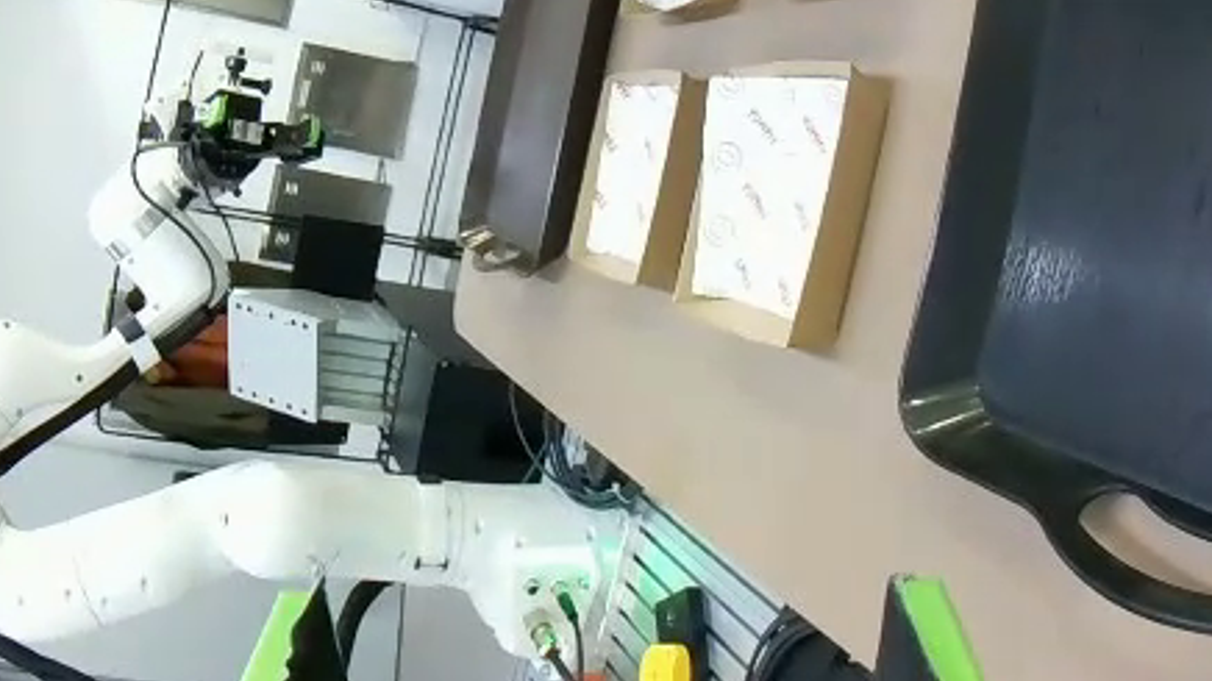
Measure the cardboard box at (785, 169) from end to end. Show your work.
Physical span ~ 15.1 cm
Edge pixels: (760, 340), (802, 62)
Span in pixels = sqrt((802 - 760)**2 + (340 - 62)**2) = 281 px
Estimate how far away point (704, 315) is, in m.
0.58
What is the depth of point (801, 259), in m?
0.51
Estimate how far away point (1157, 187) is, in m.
0.32
